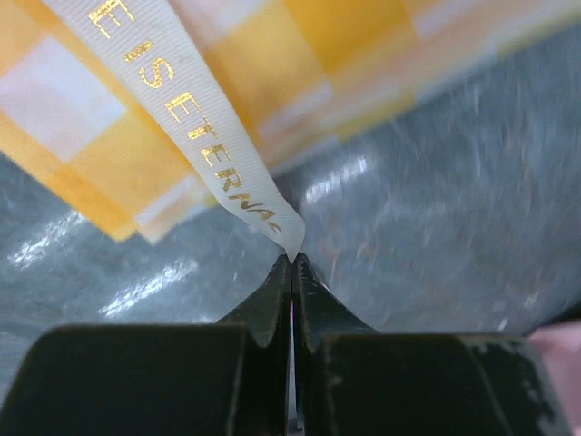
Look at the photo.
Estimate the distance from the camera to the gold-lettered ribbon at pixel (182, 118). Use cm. 10.3 cm
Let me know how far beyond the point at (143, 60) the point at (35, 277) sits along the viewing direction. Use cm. 6.1 cm
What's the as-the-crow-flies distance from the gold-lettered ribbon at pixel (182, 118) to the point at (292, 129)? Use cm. 3.3 cm
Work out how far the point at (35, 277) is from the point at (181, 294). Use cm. 6.2 cm
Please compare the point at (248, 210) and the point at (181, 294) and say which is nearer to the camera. the point at (248, 210)
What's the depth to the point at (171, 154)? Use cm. 11.2 cm
